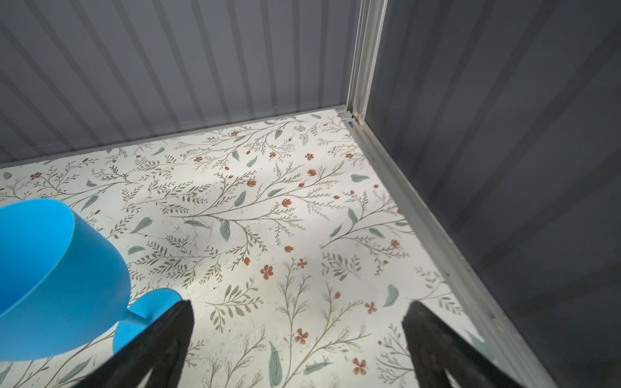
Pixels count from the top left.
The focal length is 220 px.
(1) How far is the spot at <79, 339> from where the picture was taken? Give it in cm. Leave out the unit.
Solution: 14.6
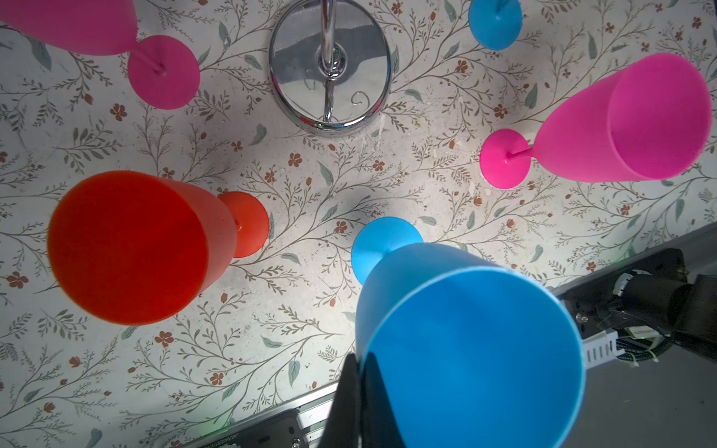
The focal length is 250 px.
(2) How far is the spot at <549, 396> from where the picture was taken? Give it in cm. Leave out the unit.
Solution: 9.9
